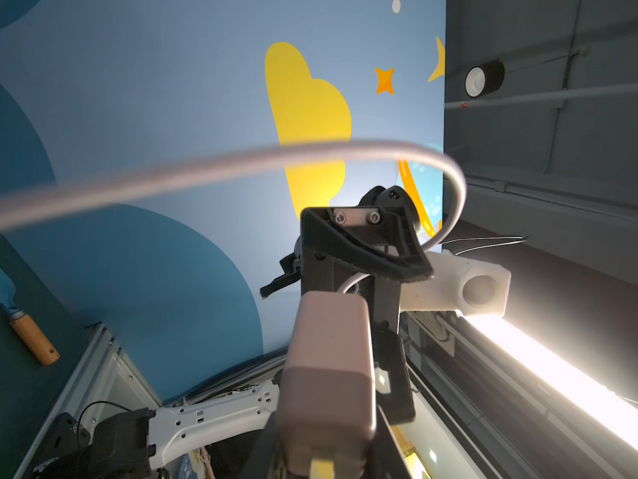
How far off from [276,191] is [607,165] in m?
2.04

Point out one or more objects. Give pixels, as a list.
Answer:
- white cable (317, 150)

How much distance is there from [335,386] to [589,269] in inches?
87.45

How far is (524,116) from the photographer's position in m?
1.93

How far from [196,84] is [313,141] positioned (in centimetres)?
23.1

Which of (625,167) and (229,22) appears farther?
(625,167)

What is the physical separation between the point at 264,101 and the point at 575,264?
206.9 centimetres

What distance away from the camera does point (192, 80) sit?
0.49 m

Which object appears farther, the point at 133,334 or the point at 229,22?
the point at 133,334

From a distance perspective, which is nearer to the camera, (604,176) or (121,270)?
(121,270)

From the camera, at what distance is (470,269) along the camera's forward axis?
205 millimetres

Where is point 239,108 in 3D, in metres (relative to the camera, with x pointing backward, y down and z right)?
(-0.526, -0.228, -0.151)

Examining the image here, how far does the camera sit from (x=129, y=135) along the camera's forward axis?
0.49 metres

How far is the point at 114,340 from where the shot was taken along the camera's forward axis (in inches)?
23.65

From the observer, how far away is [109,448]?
13.31 inches

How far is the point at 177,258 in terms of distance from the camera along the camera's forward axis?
586mm

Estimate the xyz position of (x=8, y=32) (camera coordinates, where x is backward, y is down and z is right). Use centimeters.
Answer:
(-40.7, -27.4, -43.8)

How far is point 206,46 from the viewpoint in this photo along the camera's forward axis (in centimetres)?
48.1
